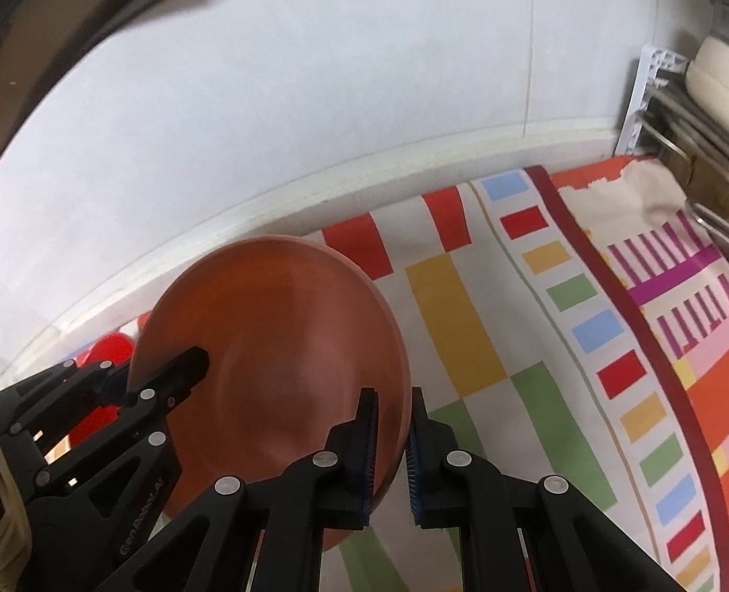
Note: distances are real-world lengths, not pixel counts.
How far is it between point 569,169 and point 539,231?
4.10 inches

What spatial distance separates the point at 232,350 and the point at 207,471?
0.065 meters

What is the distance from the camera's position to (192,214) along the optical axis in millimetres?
239

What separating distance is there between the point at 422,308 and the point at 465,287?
36 mm

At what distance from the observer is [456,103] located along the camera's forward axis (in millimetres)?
218

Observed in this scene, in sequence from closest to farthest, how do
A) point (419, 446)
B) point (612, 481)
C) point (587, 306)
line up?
1. point (419, 446)
2. point (612, 481)
3. point (587, 306)

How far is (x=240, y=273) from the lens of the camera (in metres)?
0.146

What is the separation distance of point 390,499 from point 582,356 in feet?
0.513

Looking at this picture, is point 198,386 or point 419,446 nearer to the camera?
point 419,446

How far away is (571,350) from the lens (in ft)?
0.599

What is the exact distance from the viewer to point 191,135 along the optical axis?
18.6 centimetres

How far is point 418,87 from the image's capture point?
20.2cm

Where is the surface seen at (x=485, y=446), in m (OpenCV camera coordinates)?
(0.071, 0.089, 0.166)

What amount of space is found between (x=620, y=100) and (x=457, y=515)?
40.3 centimetres

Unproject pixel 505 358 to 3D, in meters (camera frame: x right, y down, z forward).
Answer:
(0.092, 0.040, 0.193)

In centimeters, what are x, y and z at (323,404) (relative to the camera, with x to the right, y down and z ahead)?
(-2.0, 5.2, 14.7)

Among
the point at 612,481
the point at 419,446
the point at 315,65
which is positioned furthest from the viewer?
the point at 315,65

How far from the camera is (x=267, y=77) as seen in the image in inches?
6.71

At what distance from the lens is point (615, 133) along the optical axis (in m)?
0.241

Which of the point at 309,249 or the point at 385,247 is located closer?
the point at 309,249

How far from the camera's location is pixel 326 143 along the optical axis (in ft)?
0.742

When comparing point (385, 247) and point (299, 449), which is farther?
point (385, 247)

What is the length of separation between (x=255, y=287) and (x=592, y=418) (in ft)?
0.704
